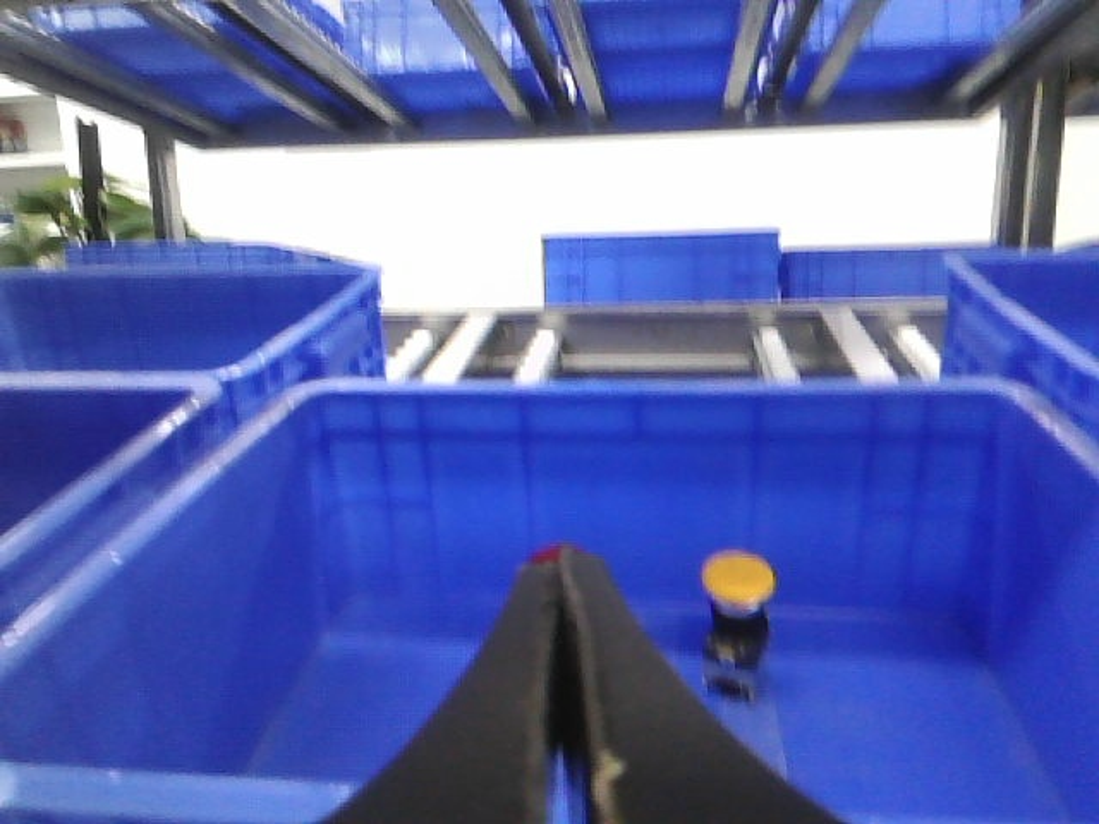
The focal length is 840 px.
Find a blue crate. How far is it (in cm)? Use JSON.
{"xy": [612, 266], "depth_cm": 122.1}
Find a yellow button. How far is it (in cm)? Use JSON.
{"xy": [739, 579], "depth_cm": 43.1}
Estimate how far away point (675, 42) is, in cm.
128.1
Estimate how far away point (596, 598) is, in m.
0.10
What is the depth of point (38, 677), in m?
0.29
